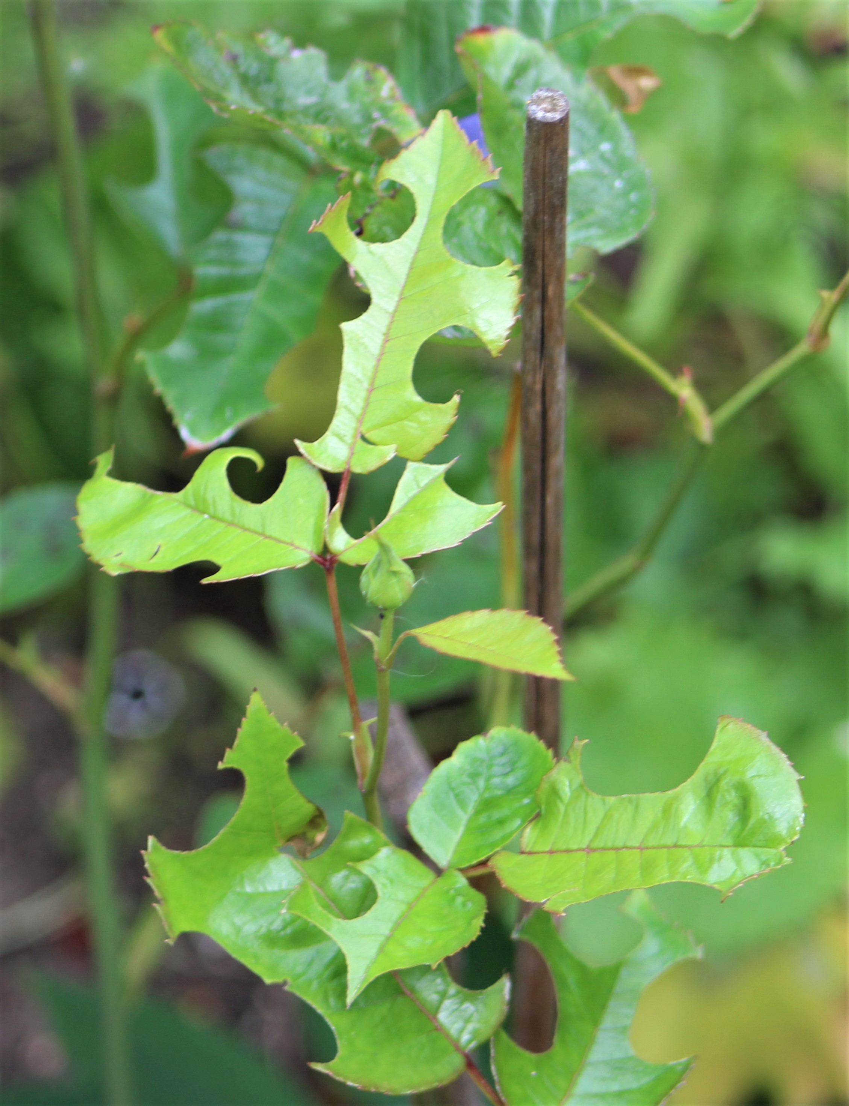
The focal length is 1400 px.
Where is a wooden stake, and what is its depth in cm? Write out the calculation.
Pixel: (539, 473)
Opposite edges: (532, 1051), (546, 88)
Size in pixels = sqrt((546 - 532)^2 + (1051 - 88)^2) = 963 px
True size: about 17.6 cm
Distance from the camera = focal length * true size / size in pixels = 1400 * 17.6 / 963 = 25.6 cm
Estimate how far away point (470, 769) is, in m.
0.23
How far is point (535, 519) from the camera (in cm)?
27.5
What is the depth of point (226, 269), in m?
0.33
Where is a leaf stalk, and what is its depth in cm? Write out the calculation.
Pixel: (383, 717)
Opposite edges: (372, 823), (387, 611)
Size in pixels = sqrt((387 - 372)^2 + (823 - 611)^2) = 213 px
True size: about 3.3 cm
Distance from the camera = focal length * true size / size in pixels = 1400 * 3.3 / 213 = 21.7 cm
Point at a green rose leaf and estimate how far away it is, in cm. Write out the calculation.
Pixel: (410, 307)
Opposite edges: (366, 470), (453, 118)
Size in pixels = sqrt((453 - 366)^2 + (470 - 118)^2) = 363 px
True size: about 5.8 cm
Distance from the camera = focal length * true size / size in pixels = 1400 * 5.8 / 363 = 22.4 cm
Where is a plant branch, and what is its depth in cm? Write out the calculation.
Pixel: (347, 681)
Opposite edges: (328, 560), (363, 790)
Size in pixels = sqrt((363 - 328)^2 + (790 - 560)^2) = 233 px
True size: about 3.8 cm
Distance from the camera = focal length * true size / size in pixels = 1400 * 3.8 / 233 = 22.8 cm
